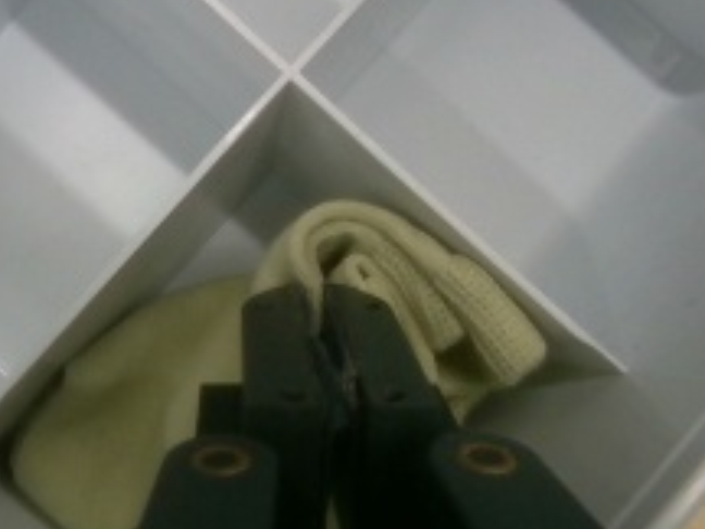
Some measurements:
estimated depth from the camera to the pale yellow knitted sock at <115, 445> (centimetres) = 11
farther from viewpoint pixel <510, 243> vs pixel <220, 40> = pixel <510, 243>
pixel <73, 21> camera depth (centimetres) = 14
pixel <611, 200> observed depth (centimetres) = 16
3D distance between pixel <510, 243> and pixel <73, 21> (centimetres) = 10
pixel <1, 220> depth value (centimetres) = 14
